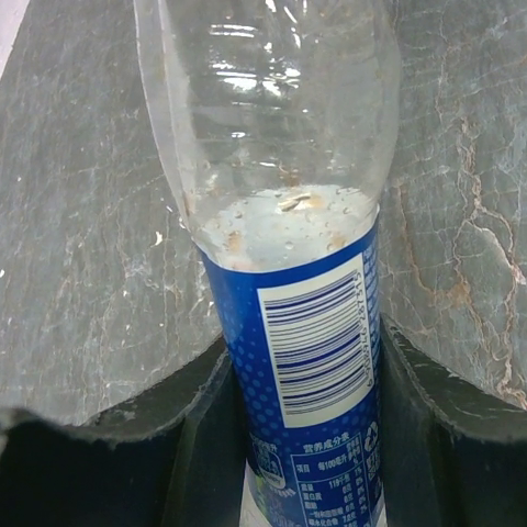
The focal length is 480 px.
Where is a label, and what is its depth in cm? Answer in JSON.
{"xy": [299, 312], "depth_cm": 9.0}
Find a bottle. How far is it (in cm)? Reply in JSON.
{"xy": [273, 71], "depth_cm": 8.7}
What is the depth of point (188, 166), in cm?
9.3
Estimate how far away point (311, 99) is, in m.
0.09
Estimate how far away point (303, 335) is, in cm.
9.2
